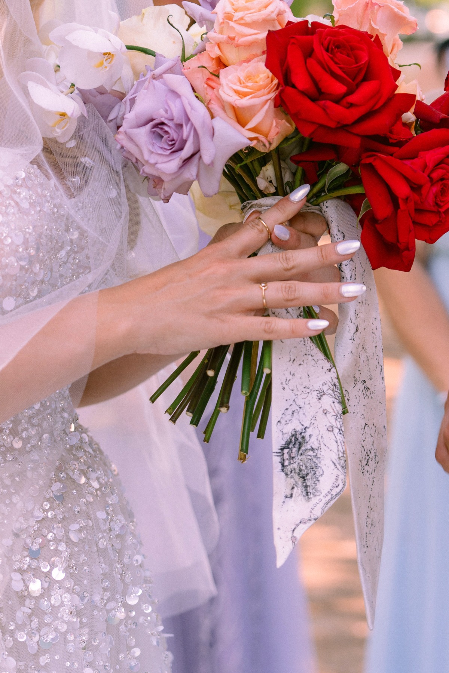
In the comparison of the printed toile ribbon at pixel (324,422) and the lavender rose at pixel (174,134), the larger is the printed toile ribbon.
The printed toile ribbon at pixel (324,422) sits seventy-five centimetres from the camera.
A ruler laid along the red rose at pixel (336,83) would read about twelve centimetres.
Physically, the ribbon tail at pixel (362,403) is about thirty-four centimetres in length.
